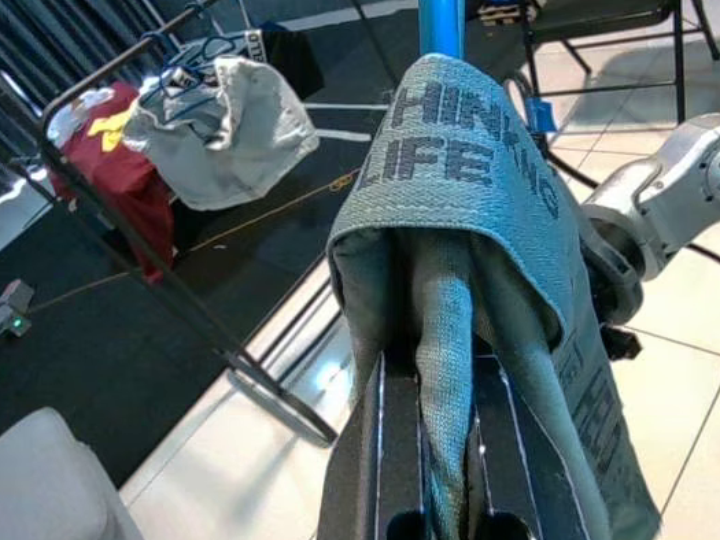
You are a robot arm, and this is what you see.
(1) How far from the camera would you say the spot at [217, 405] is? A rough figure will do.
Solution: approx. 160 cm
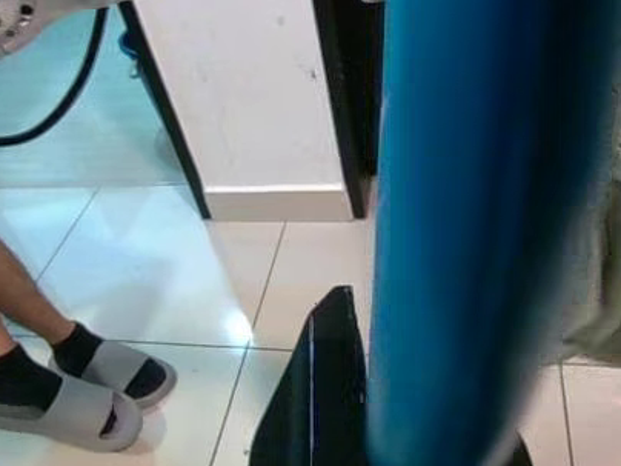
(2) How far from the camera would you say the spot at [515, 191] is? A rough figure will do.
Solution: approx. 6 cm
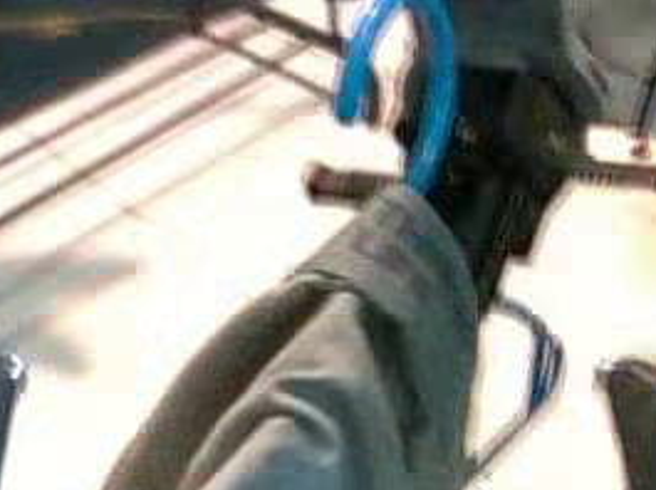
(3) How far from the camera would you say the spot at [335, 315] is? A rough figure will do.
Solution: approx. 26 cm
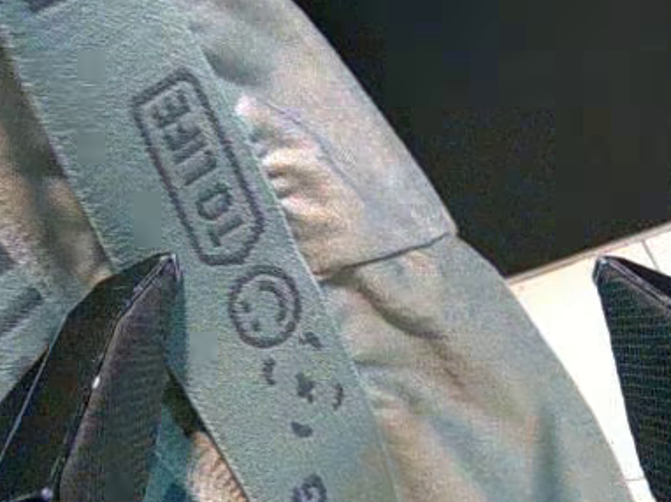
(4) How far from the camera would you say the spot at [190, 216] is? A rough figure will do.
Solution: approx. 13 cm
